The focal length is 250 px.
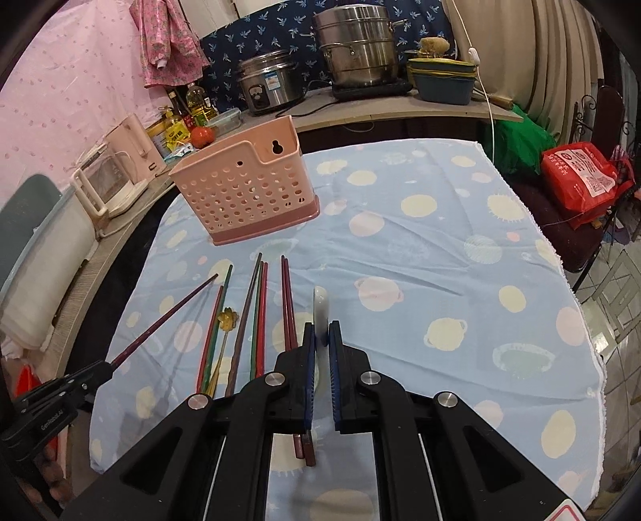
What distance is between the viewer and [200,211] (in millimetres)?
336

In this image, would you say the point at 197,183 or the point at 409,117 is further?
the point at 409,117

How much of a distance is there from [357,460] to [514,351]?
168 millimetres

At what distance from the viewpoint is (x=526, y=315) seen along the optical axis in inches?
7.24

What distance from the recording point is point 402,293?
242 millimetres

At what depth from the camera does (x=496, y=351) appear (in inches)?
6.91

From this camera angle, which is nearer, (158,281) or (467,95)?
(158,281)

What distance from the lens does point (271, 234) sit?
362 millimetres

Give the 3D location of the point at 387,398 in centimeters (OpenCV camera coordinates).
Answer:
(1.8, 3.7, 6.2)

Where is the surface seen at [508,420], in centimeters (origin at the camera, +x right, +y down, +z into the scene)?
(15.6, 12.5, 13.3)

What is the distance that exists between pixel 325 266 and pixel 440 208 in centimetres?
17.8

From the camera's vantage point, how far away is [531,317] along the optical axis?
0.180 m

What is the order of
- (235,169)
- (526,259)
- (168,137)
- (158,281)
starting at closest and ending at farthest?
(526,259) < (235,169) < (158,281) < (168,137)

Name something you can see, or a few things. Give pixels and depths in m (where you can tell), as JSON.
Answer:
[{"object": "steel pot", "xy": [357, 48]}, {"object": "basket", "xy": [244, 192], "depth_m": 0.315}, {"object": "white ceramic spoon", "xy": [321, 309]}, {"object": "red bag", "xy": [581, 176]}, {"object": "rice cooker", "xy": [269, 86], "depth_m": 0.736}]

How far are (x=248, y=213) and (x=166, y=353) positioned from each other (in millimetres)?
228

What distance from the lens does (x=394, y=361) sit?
0.662 ft

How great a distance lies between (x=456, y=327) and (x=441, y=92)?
703 millimetres

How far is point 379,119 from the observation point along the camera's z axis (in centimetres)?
56.8
